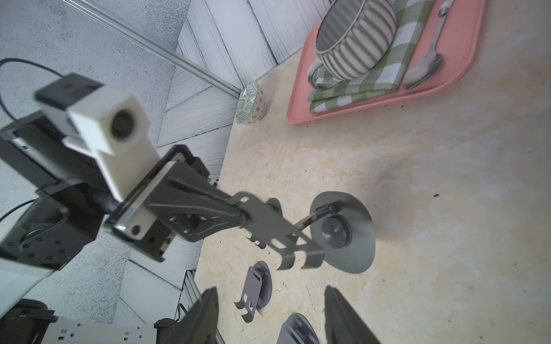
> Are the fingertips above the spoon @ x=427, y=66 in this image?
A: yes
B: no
B
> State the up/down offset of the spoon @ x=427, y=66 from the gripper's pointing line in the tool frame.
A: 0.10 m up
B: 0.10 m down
A
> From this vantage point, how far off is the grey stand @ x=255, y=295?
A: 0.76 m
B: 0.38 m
B
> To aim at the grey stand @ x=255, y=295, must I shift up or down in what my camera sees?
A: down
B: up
A
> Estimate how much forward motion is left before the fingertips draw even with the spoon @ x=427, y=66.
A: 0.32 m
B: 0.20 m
B
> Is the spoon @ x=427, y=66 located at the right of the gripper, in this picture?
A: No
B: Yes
B
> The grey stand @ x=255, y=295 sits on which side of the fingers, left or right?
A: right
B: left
B
